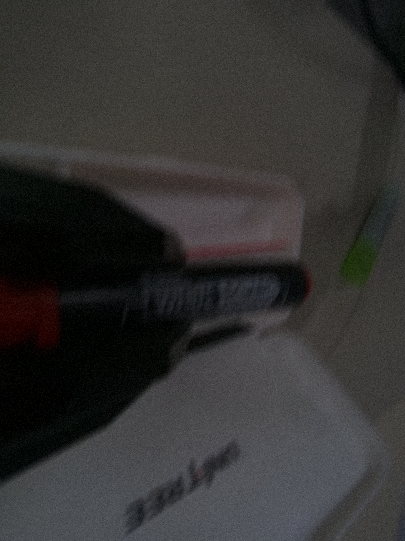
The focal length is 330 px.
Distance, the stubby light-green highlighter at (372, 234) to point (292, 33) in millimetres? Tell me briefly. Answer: It's about 167 millimeters.
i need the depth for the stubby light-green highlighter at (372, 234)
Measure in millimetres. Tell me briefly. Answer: Its depth is about 285 millimeters.
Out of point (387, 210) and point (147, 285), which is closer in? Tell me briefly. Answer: Point (147, 285), by the look of it.
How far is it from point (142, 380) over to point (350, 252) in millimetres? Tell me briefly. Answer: That's roughly 266 millimeters.
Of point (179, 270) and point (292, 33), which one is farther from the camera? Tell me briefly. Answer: Point (292, 33) is the farther one.
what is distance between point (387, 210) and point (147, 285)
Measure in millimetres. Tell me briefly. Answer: Estimated: 284 millimeters.
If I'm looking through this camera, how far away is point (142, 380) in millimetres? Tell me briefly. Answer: Roughly 68 millimeters.
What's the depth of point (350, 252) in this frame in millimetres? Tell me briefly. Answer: Estimated at 290 millimeters.
